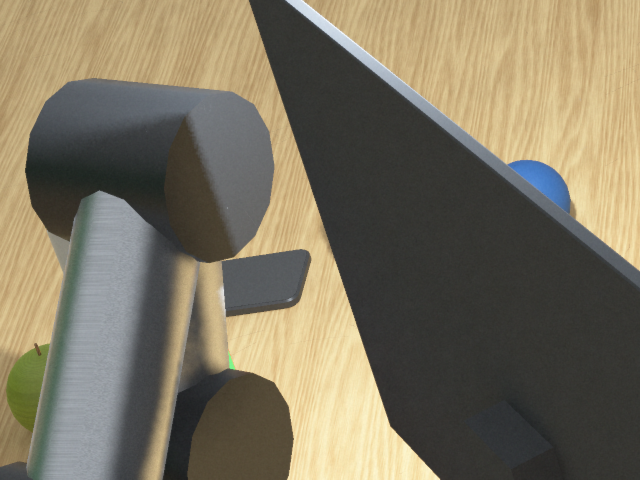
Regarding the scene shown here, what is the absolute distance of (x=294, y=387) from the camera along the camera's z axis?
77.59 inches

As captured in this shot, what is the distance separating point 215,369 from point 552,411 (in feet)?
1.253

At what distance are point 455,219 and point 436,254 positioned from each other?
66mm

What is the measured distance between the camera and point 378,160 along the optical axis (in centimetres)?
142.2

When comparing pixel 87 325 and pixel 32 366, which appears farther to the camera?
pixel 32 366

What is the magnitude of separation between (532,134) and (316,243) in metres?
0.204

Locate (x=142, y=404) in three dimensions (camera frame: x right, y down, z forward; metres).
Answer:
(-0.104, 0.097, 1.568)

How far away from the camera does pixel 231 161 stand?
5.350 ft

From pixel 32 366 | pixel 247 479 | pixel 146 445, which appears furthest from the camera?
pixel 32 366

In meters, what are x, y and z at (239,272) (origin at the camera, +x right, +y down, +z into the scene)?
(-0.064, 0.026, 2.112)

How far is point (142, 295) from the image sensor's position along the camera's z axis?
62.49 inches

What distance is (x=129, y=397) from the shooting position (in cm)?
156.5

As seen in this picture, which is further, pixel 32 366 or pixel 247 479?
pixel 32 366

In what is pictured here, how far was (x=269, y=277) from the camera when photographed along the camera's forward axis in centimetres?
209.3

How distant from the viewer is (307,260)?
6.894 feet

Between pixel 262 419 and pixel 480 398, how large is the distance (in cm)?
26.7

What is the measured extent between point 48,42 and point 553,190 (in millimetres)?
743

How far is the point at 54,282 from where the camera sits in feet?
7.207

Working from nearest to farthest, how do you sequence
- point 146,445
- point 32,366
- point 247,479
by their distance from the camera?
point 146,445, point 247,479, point 32,366

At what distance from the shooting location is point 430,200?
1.363 meters

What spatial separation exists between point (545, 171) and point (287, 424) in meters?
0.398

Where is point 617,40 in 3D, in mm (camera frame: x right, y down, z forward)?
(254, -170, 2273)

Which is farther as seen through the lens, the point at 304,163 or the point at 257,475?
the point at 257,475
